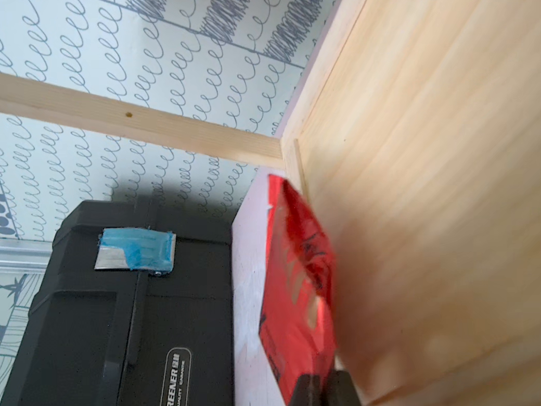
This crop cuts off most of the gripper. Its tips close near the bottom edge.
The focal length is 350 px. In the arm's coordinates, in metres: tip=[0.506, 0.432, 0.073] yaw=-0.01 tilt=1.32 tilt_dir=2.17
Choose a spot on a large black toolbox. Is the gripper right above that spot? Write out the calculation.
Large black toolbox: at (126, 345)
Spot straight below the gripper: (399, 389)
Error right in the image ≈ -0.275 m
Error up in the image ≈ 0.023 m
Image right, in the arm's axes = (cos(yaw), sin(yaw)) = (cos(-0.01), sin(-0.01)) = (1.000, -0.010)
Image up, in the arm's axes = (-sin(yaw), cos(yaw)) = (0.010, 1.000)
Move = error right · image right + error up · image up = -0.275 · (1.000, -0.010) + 0.023 · (0.010, 1.000) = (-0.275, 0.026) m
Target = tip + move = (0.506, 0.432) + (-0.275, 0.026) = (0.231, 0.458) m
Length of the move = √((-0.275)² + 0.026²) = 0.276 m
Lined up (within 0.02 m)? 0.276 ≥ 0.02, so no
